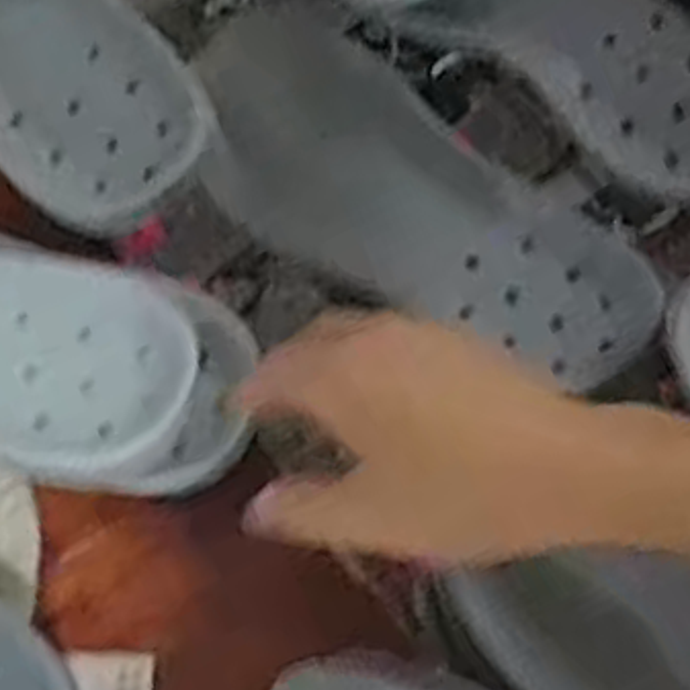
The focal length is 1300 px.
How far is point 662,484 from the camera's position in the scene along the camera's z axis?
1.137 ft

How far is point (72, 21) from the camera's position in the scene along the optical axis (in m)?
0.650

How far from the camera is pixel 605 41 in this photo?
2.069ft

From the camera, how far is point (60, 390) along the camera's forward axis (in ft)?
1.771

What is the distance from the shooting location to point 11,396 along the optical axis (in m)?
0.538

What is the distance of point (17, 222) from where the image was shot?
2.081 feet

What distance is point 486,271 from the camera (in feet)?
1.969

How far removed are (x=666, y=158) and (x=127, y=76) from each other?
0.259 metres

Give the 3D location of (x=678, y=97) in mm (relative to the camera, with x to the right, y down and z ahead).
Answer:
(160, -118, 624)

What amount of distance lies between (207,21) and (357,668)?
1.194 feet

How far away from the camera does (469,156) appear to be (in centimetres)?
62.5

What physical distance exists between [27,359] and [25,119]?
0.142m

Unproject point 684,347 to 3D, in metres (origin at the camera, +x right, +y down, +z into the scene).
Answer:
(0.140, 0.001, 0.529)

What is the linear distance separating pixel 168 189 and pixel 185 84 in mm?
56

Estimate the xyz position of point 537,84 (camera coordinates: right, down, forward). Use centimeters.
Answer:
(9.2, -12.4, 62.6)

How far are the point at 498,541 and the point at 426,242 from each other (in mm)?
267

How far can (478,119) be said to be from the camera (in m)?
0.628

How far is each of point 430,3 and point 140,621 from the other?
323 mm
